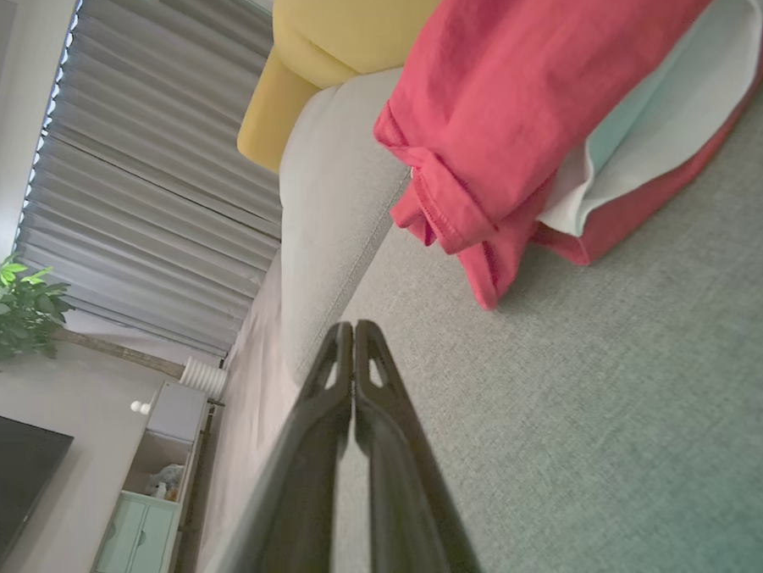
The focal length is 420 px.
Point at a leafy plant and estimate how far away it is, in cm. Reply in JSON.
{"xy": [15, 307], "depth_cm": 280.3}
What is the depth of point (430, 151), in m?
0.213
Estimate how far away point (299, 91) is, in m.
2.520
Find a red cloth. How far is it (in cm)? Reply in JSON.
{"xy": [550, 33], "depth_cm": 15.9}
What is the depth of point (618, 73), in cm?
13.9
